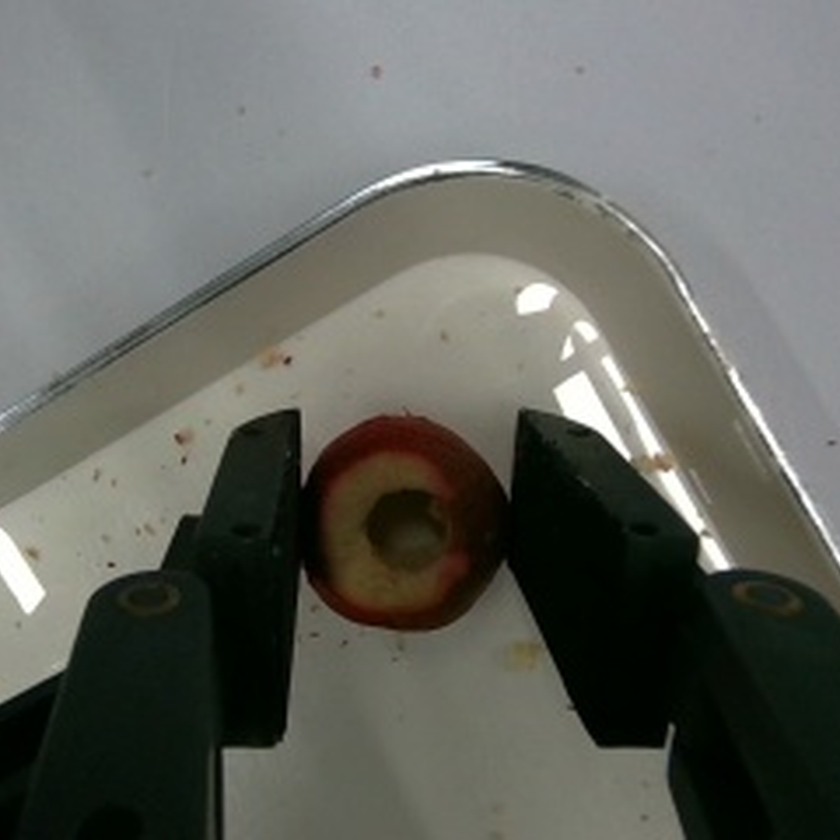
- Judging by the image, how wide do you think the apple slice at <407, 498> is?
- 2.2 cm
- How far is the white tray at <442, 306> away from the apple slice at <407, 498>?
- 4.2 cm
- Work out which of the apple slice at <407, 498> and the white tray at <442, 306> is closer to the camera.
- The apple slice
